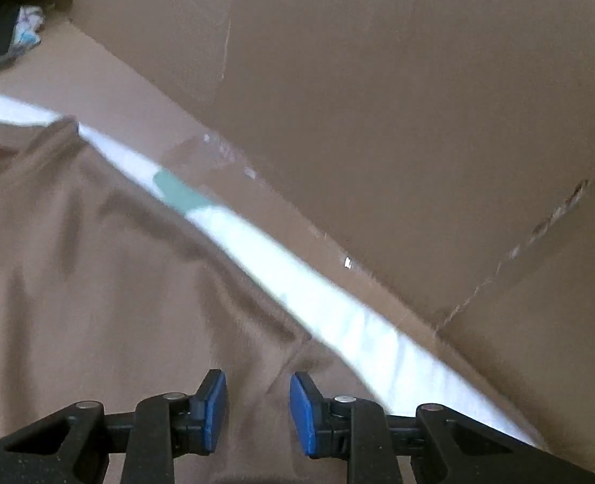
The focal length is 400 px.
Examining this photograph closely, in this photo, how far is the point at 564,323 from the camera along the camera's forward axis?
0.134 metres

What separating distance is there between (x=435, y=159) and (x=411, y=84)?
0.033m

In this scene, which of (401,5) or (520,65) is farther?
(401,5)

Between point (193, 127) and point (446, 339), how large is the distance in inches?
8.84

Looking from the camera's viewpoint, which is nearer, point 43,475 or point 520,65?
point 43,475

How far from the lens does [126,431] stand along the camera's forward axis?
7.9 centimetres

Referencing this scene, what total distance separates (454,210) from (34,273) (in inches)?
8.16

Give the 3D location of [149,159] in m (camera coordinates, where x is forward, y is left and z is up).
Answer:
(0.263, 0.101, 0.059)

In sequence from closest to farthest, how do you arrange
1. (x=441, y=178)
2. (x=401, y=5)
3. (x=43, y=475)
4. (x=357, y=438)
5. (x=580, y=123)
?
1. (x=43, y=475)
2. (x=357, y=438)
3. (x=580, y=123)
4. (x=401, y=5)
5. (x=441, y=178)

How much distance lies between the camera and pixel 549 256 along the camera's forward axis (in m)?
0.132

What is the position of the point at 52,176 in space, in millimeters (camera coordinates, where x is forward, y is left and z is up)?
(207, 144, 43)

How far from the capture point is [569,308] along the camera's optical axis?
130mm

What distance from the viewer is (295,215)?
0.250 meters

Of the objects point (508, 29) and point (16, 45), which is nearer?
point (508, 29)

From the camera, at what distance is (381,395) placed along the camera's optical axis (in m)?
0.175

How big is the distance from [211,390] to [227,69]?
7.92 inches

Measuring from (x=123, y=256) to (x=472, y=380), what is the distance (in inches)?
7.66

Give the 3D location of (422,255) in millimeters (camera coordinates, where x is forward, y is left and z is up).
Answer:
(194, -62, -6)

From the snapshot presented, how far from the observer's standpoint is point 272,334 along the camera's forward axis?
185mm

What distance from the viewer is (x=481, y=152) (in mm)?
142

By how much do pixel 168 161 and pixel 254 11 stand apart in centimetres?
11.9

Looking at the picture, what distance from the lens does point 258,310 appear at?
191mm

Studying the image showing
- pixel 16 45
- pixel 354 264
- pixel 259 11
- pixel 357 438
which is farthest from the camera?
pixel 16 45
